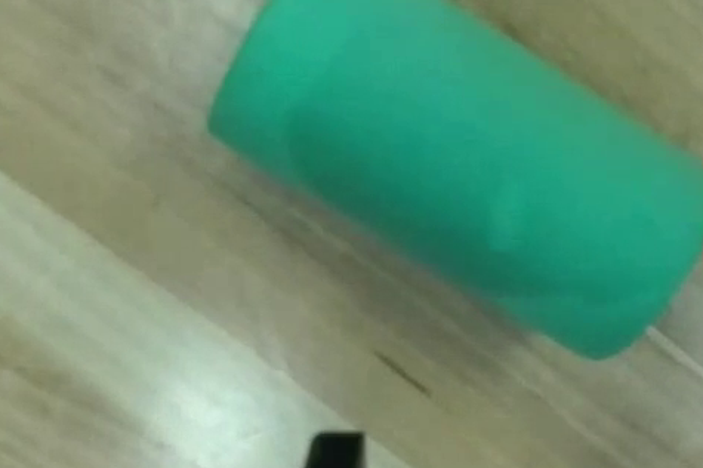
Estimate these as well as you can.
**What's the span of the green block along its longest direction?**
about 7.4 centimeters

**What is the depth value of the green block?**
about 16.0 centimeters

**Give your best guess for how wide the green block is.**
about 3.6 centimeters

